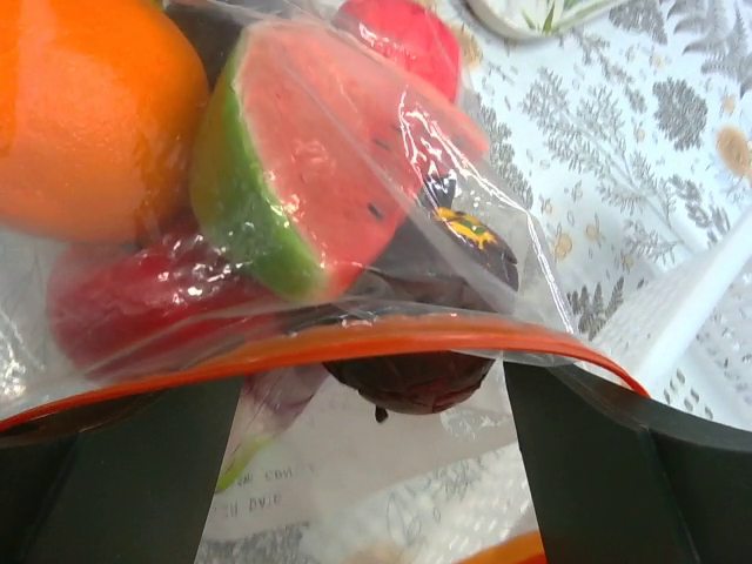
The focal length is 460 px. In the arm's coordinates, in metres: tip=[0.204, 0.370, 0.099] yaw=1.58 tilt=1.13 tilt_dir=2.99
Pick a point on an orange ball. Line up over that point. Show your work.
Orange ball: at (106, 88)
Spot straight below the gripper: (319, 363)
Error right in the image ≈ -0.079 m
Error up in the image ≈ 0.061 m
Image right, in the arm's axes = (cos(yaw), sin(yaw)) = (cos(1.58), sin(1.58)) = (-0.009, 1.000)
Image up, in the arm's axes = (-sin(yaw), cos(yaw)) = (-1.000, -0.009)
Move = error right * image right + error up * image up = -0.079 * (-0.009, 1.000) + 0.061 * (-1.000, -0.009) = (-0.060, -0.080) m
New position = tip + move = (0.204, 0.370) + (-0.060, -0.080) = (0.144, 0.290) m
Distance to move = sqrt((-0.060)^2 + (-0.080)^2) = 0.100 m
Already lined up (within 0.02 m)? 0.100 >= 0.02, so no
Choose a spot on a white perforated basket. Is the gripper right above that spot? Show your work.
White perforated basket: at (679, 335)
Spot straight below the gripper: (319, 363)
Error right in the image ≈ 0.111 m
Error up in the image ≈ 0.006 m
Image right, in the arm's axes = (cos(yaw), sin(yaw)) = (cos(1.58), sin(1.58)) = (-0.009, 1.000)
Image up, in the arm's axes = (-sin(yaw), cos(yaw)) = (-1.000, -0.009)
Move = error right * image right + error up * image up = 0.111 * (-0.009, 1.000) + 0.006 * (-1.000, -0.009) = (-0.007, 0.111) m
New position = tip + move = (0.204, 0.370) + (-0.007, 0.111) = (0.197, 0.481) m
Distance to move = sqrt((-0.007)^2 + 0.111^2) = 0.111 m
Lined up (within 0.02 m)? 0.111 >= 0.02, so no
